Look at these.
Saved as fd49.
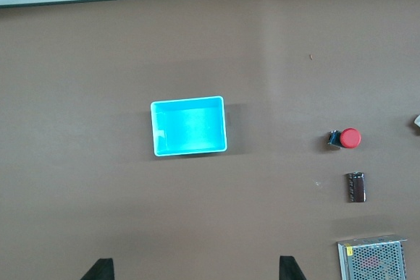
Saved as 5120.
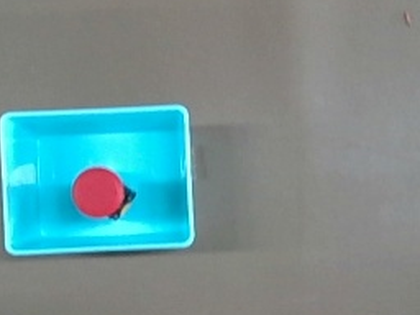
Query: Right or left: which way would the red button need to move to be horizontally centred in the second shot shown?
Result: right
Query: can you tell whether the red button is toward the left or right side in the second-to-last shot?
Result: right
